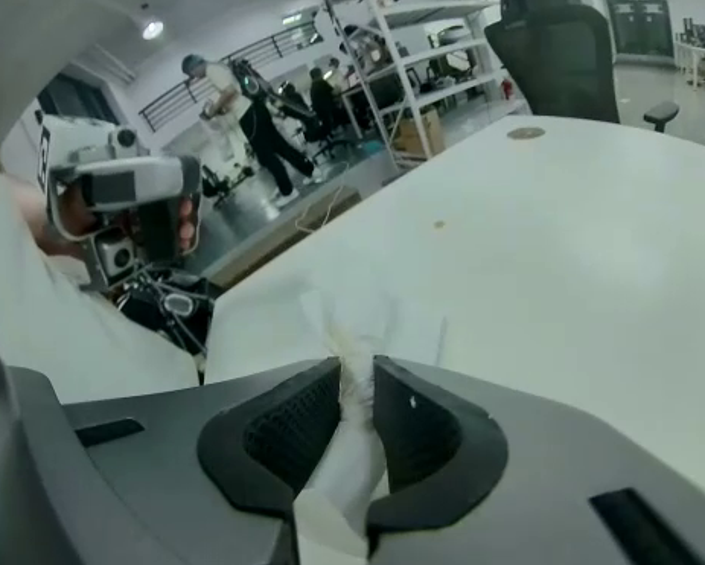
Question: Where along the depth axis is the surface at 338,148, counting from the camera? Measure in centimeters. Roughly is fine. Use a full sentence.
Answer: The camera sees the surface at 338,148 at a depth of 314 centimetres.

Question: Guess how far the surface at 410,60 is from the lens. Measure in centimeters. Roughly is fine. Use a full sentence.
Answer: From the look of it, the surface at 410,60 is 126 centimetres from the camera.

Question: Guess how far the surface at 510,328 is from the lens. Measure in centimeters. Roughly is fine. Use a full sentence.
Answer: Seen from the camera, the surface at 510,328 lies at a depth of 12 centimetres.

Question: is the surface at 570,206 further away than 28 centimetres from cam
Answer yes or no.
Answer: no

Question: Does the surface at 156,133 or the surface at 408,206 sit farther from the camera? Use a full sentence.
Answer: Of the surface at 156,133 and the surface at 408,206, the camera is farther from the surface at 156,133.

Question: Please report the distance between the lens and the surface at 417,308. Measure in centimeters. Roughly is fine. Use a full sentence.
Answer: In camera coordinates, the surface at 417,308 has a depth of 16 centimetres.

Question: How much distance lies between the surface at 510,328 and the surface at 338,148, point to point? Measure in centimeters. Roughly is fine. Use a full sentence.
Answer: The segment joining the surface at 510,328 and the surface at 338,148 has a length of 367 centimetres.

